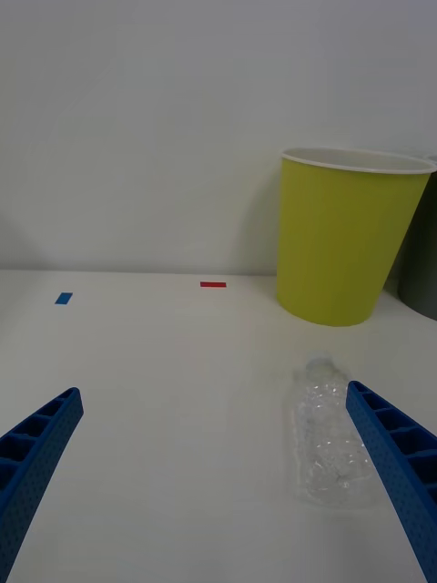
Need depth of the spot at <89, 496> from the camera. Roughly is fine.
~11 in
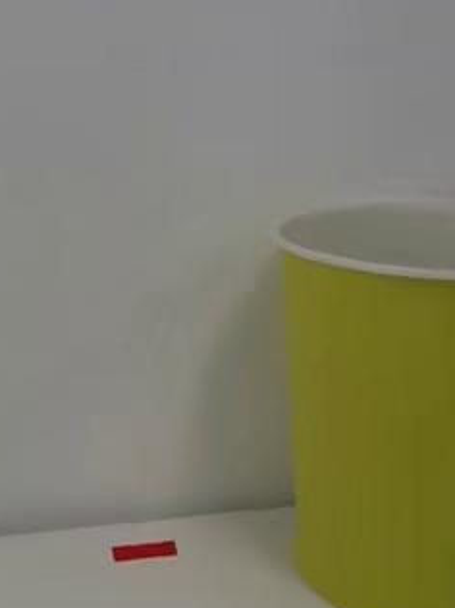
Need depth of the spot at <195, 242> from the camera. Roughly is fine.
~21 in
